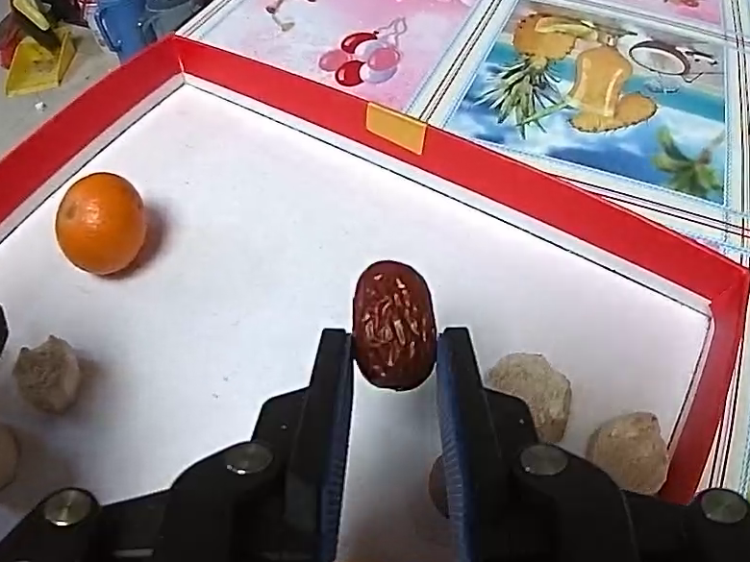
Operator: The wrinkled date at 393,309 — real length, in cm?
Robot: 2.7 centimeters
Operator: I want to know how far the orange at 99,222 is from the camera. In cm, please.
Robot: 17.5 centimeters
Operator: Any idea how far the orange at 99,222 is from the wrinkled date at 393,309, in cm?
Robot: 11.1 centimeters
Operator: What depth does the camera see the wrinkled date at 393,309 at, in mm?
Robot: 118 millimeters
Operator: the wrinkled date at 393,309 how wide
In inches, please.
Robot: 0.7 inches
